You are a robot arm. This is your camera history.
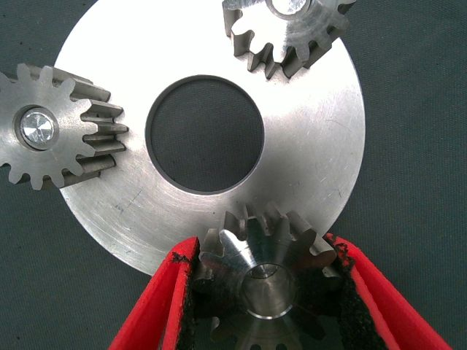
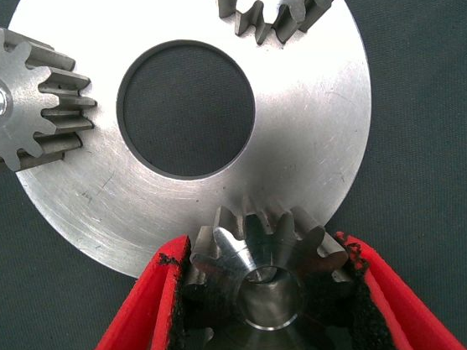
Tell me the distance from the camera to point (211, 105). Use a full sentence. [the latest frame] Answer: Point (211, 105) lies at roughly 4.8 inches from the camera.
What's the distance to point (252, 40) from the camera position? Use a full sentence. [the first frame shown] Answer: The camera depth at point (252, 40) is 3.5 inches.
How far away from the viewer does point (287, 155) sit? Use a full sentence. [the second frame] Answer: The z-distance from the camera to point (287, 155) is 4.8 inches.
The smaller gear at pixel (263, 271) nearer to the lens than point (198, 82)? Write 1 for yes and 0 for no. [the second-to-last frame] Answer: 1
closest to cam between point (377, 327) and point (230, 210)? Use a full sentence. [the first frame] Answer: Measured from the camera, the closer of point (377, 327) and point (230, 210) is point (377, 327).
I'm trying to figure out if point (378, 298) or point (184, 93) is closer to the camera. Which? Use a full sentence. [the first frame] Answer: Weighing point (378, 298) against point (184, 93) for camera distance, the nearer is point (378, 298).
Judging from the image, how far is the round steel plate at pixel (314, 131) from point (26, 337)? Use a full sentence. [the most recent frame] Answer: The vector from the round steel plate at pixel (314, 131) to point (26, 337) has a length of 5.9 inches.
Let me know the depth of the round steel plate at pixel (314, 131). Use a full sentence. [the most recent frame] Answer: Relative to the camera, the round steel plate at pixel (314, 131) sits at a depth of 4.7 inches.
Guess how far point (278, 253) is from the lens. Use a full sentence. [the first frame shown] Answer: The depth of point (278, 253) is 3.0 inches.
